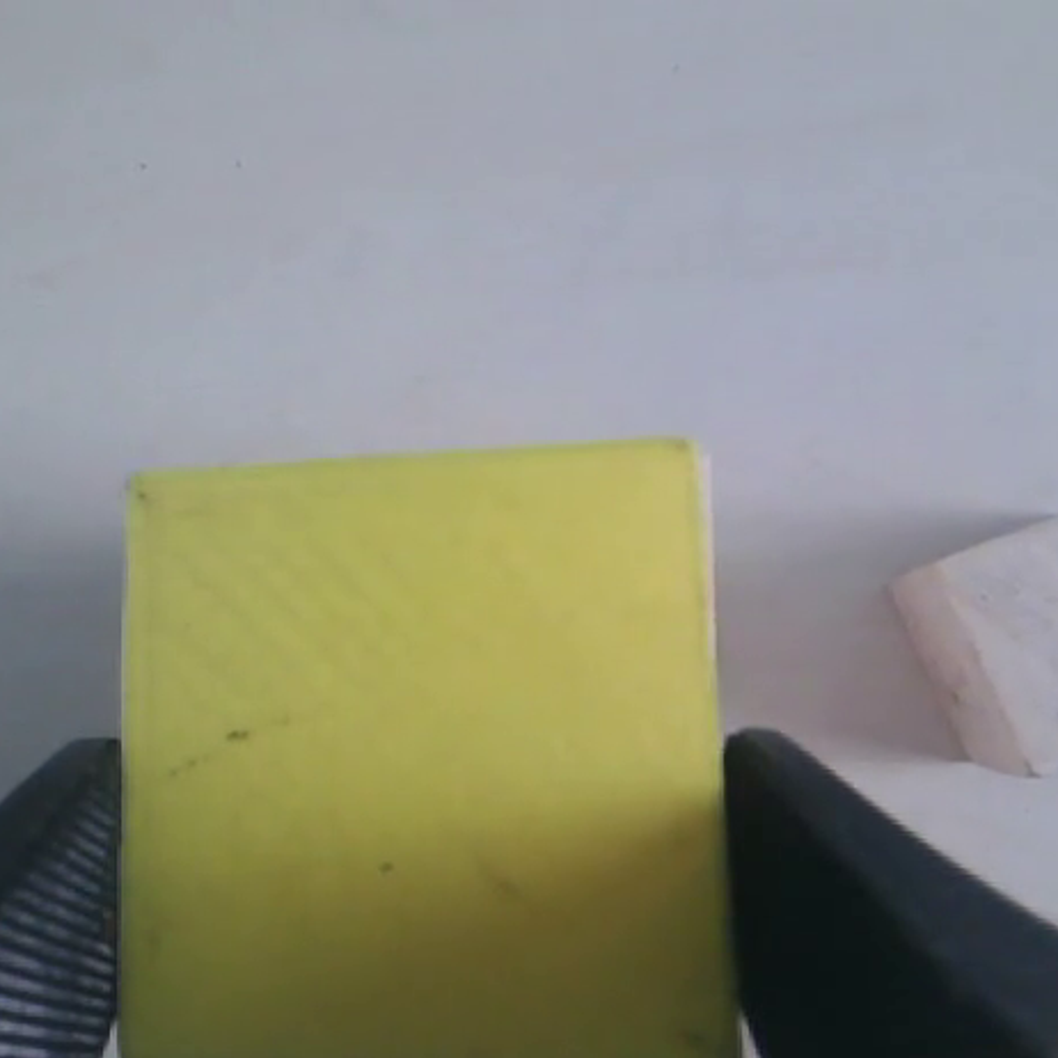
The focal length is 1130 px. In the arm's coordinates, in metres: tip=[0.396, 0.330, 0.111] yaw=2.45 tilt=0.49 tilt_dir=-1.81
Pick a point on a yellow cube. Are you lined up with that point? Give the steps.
Yellow cube: pixel (427, 841)
Going straight down, the gripper lands at: (425, 820)
Gap right in the image ≈ 0.003 m
Gap up in the image ≈ 0.000 m
Image right, in the arm's axes = (cos(yaw), sin(yaw)) = (cos(2.45), sin(2.45)) = (-0.770, 0.638)
Image up, in the arm's axes = (-sin(yaw), cos(yaw)) = (-0.638, -0.770)
Move = gap right × image right + gap up × image up = 0.003 × (-0.770, 0.638) + 0.000 × (-0.638, -0.770) = (-0.002, 0.002) m
Target = tip + move = (0.396, 0.330) + (-0.002, 0.002) = (0.394, 0.332) m
Length of the move = √((-0.002)² + 0.002²) = 0.003 m
Lined up (within 0.02 m)? 0.003 < 0.02, so yes
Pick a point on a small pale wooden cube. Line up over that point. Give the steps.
Small pale wooden cube: pixel (1027, 624)
Going straight down, the gripper lands at: (425, 820)
Gap right in the image ≈ 0.086 m
Gap up in the image ≈ 0.021 m
Image right, in the arm's axes = (cos(yaw), sin(yaw)) = (cos(2.45), sin(2.45)) = (-0.770, 0.638)
Image up, in the arm's axes = (-sin(yaw), cos(yaw)) = (-0.638, -0.770)
Move = gap right × image right + gap up × image up = 0.086 × (-0.770, 0.638) + 0.021 × (-0.638, -0.770) = (-0.080, 0.039) m
Target = tip + move = (0.396, 0.330) + (-0.080, 0.039) = (0.316, 0.369) m
Length of the move = √((-0.080)² + 0.039²) = 0.089 m
Lined up before moving (within 0.02 m)? 0.089 ≥ 0.02, so no
